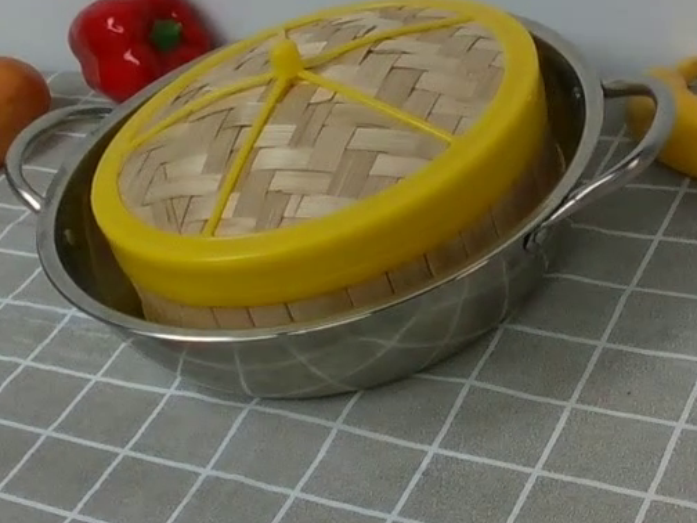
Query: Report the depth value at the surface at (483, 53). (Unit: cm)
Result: 59.7 cm
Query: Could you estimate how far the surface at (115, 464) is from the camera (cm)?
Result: 57.8 cm
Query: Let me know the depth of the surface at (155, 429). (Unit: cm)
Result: 59.3 cm
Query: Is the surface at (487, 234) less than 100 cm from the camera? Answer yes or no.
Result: yes
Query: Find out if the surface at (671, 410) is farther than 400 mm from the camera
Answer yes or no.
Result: yes
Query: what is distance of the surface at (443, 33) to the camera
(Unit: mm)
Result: 619 mm
